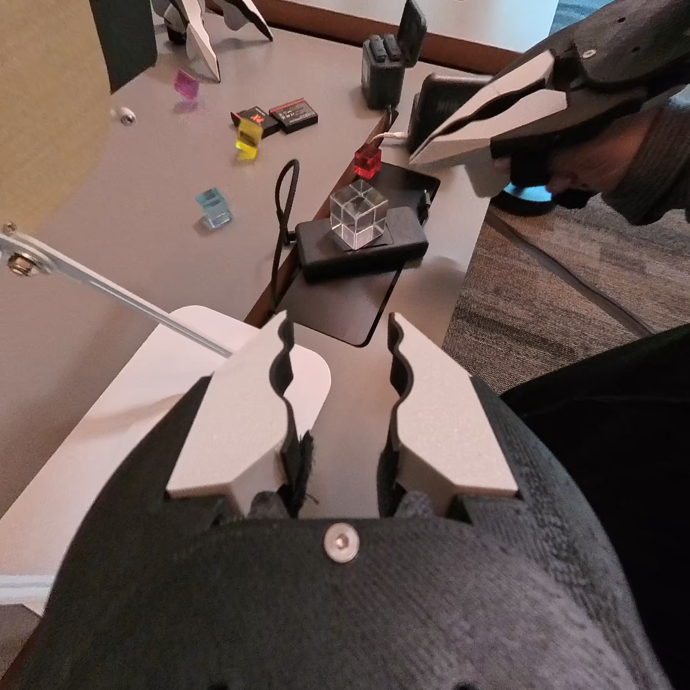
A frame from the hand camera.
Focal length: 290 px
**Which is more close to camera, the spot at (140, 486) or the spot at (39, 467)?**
spot at (140, 486)

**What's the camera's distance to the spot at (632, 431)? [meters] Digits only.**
0.177

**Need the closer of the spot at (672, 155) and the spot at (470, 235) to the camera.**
spot at (672, 155)

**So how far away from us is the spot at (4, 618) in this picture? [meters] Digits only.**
0.180

